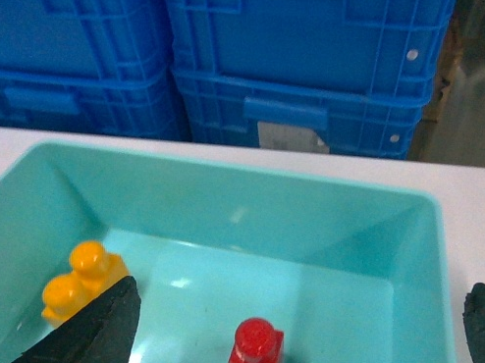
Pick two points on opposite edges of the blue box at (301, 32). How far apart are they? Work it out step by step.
True size ~ 29.4 cm
Endpoints: (174, 32), (444, 32)
Size in the image = 444 - 174 = 270 px
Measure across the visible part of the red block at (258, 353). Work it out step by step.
True size ~ 3.3 cm
Endpoints: (233, 348), (281, 359)
Size in the image = sqrt((281 - 233)**2 + (359 - 348)**2) = 49 px
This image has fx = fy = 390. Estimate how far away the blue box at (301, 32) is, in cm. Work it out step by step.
Depth = focal length * true size / size in the image = 390 * 29.4 / 270 = 42.5 cm
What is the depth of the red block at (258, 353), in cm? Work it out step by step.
Depth = focal length * true size / size in the image = 390 * 3.3 / 49 = 26.3 cm
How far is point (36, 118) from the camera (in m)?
0.555
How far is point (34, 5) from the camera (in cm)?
43.0
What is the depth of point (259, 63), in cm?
45.5
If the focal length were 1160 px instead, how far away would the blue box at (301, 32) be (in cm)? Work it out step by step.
Depth = focal length * true size / size in the image = 1160 * 29.4 / 270 = 126.3 cm
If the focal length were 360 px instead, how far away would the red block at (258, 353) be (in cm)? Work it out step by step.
Depth = focal length * true size / size in the image = 360 * 3.3 / 49 = 24.2 cm
